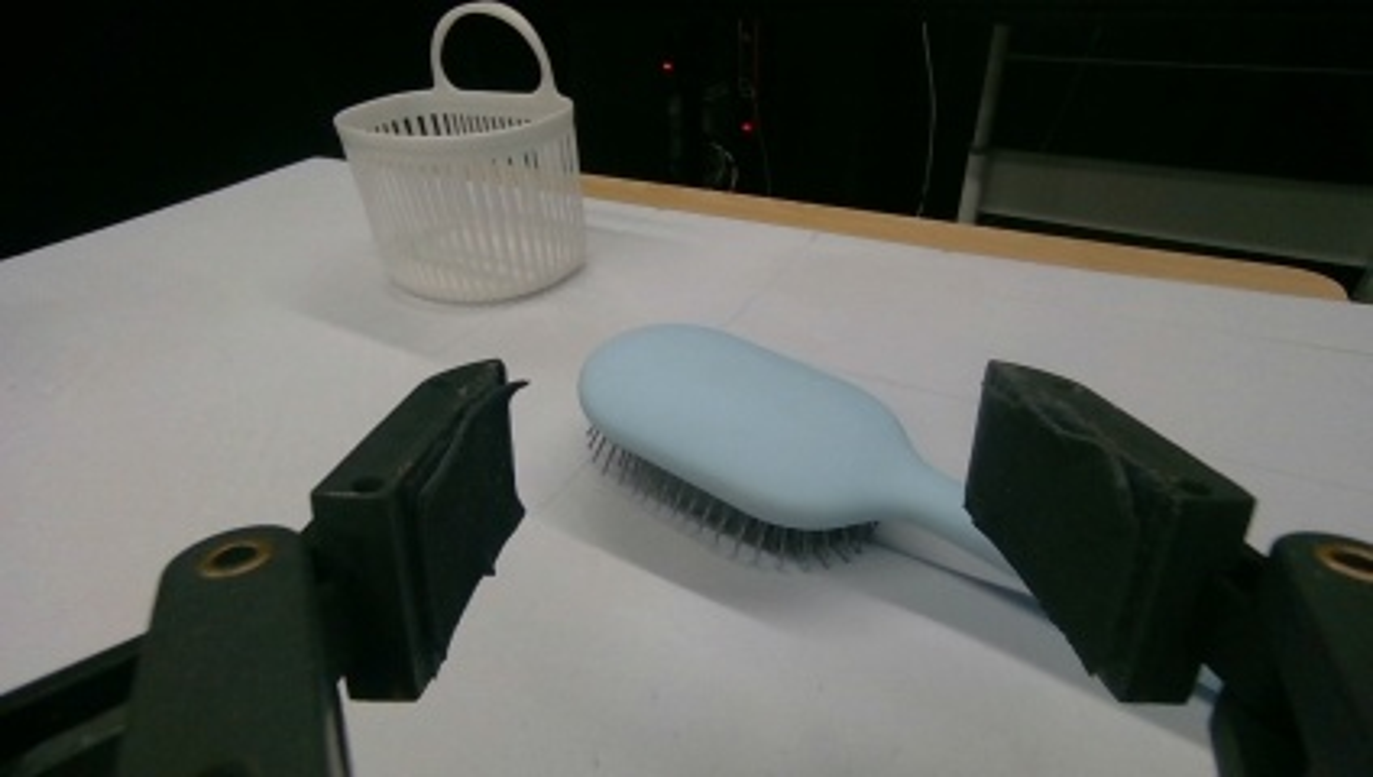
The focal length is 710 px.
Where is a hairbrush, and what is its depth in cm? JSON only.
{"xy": [746, 432], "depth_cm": 21.6}
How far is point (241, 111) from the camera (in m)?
0.947
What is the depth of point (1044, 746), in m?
0.174
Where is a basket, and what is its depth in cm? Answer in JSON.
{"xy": [461, 182], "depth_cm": 34.2}
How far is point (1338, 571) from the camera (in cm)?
6.0
